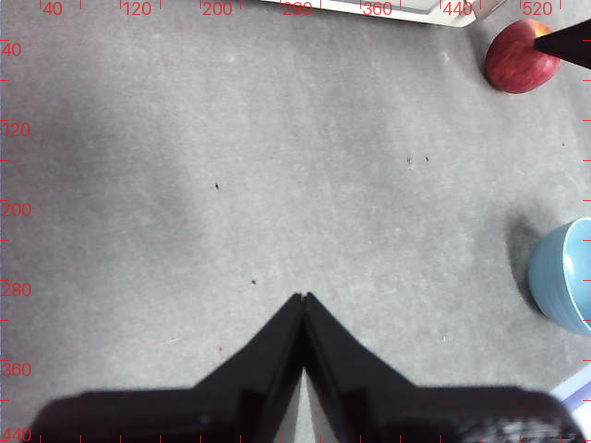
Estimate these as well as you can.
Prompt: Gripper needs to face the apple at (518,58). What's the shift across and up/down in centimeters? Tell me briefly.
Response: You'd go 22.8 cm right and 7.7 cm up.

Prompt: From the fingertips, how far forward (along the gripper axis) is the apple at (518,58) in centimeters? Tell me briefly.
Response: 37.4 cm forward.

